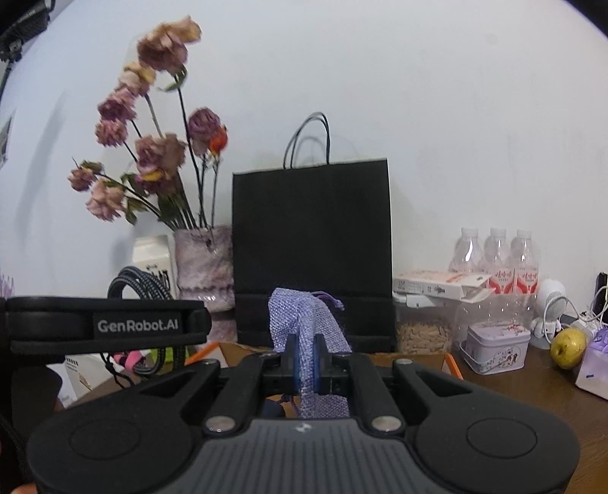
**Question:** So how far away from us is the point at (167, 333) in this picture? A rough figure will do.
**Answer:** Estimated at 4 inches.

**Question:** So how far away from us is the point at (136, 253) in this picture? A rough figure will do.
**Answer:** Estimated at 17 inches.

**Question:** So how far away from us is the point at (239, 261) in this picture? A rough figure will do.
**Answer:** Estimated at 18 inches.

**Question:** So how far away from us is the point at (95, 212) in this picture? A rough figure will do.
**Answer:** Estimated at 14 inches.

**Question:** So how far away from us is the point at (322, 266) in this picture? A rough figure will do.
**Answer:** Estimated at 17 inches.

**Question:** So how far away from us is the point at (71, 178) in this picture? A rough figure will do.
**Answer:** Estimated at 16 inches.

